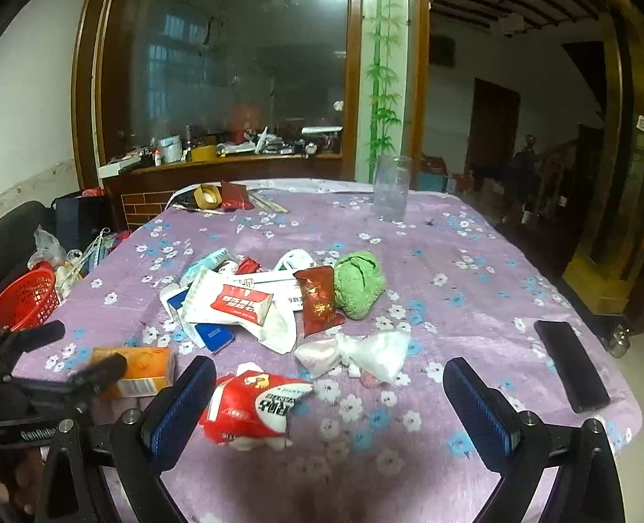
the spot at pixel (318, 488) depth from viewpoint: 5.9 inches.
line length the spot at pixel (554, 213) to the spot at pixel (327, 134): 108.9 inches.
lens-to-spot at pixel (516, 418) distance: 2.3 inches.
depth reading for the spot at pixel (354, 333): 12.0 inches.
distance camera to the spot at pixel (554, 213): 84.9 inches.
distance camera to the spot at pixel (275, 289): 12.5 inches.
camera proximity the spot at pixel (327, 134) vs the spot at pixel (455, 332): The spot at pixel (455, 332).
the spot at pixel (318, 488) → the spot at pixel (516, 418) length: 6.4 inches.
